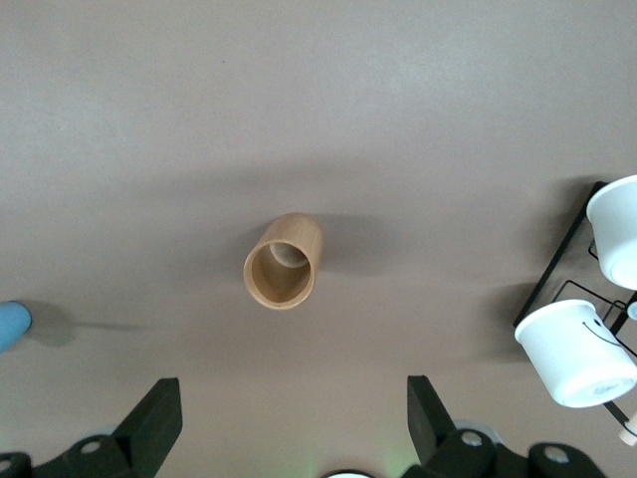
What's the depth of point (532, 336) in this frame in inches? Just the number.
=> 17.4
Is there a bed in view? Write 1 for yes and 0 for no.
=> 0
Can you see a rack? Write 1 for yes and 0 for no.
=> 1
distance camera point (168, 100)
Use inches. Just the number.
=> 19.3
